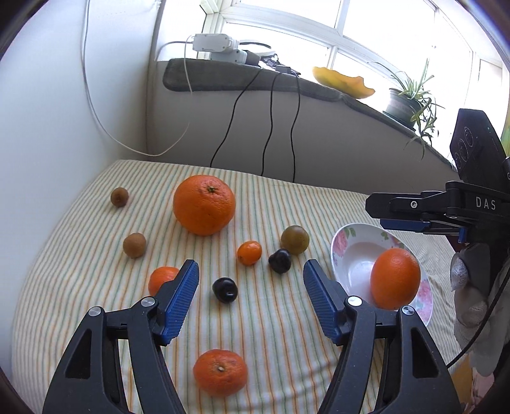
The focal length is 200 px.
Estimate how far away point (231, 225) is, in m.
0.246
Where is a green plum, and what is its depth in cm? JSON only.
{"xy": [295, 239], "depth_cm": 21.7}
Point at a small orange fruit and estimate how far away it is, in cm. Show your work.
Location: (249, 252)
Edge pixels: (239, 262), (259, 243)
Span in the image = sqrt((259 - 239)^2 + (262 - 243)^2) = 28 px
Actual span ≈ 2.9 cm
Distance = focal length * actual span / span in the image = 200 * 2.9 / 28 = 20.7 cm
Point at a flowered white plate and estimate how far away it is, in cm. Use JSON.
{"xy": [347, 245], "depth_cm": 22.8}
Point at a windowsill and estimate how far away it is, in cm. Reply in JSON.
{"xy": [255, 83], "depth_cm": 36.4}
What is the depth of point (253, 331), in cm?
14.8
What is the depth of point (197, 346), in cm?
12.9
